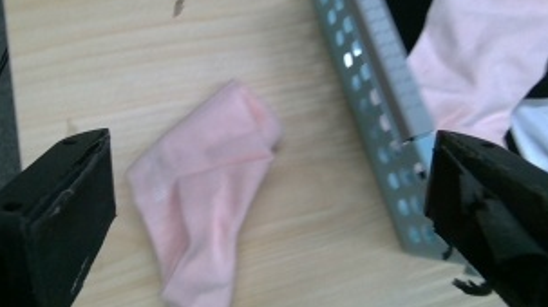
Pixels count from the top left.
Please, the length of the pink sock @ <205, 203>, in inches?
5.0
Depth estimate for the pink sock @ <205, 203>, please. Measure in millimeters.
231
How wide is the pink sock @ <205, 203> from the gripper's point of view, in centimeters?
7.0
